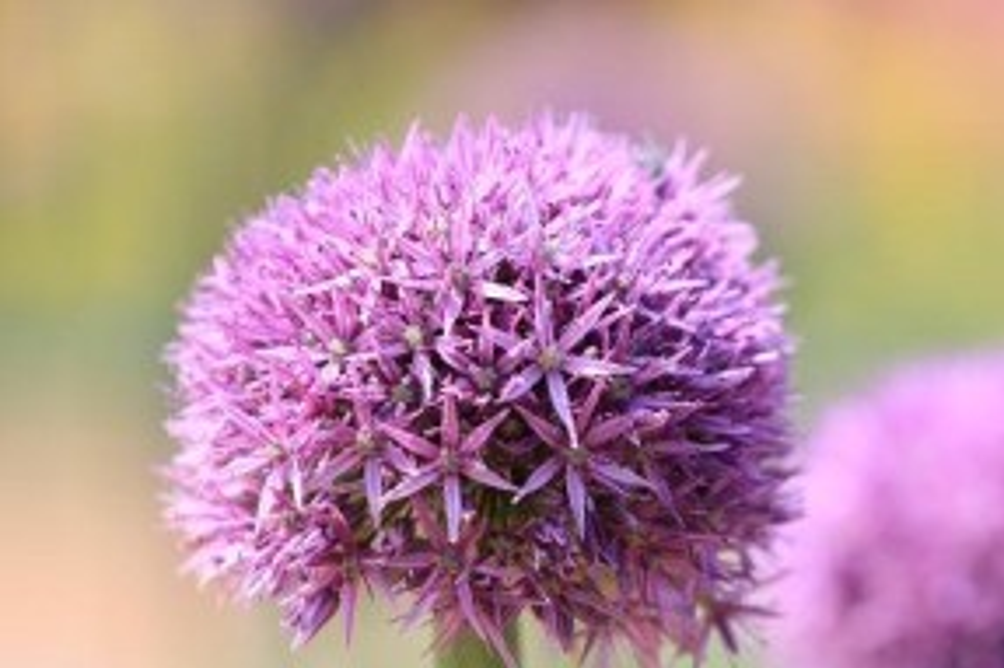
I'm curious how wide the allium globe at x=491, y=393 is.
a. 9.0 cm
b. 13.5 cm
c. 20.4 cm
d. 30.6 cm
a.
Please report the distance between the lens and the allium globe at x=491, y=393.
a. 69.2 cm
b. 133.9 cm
a.
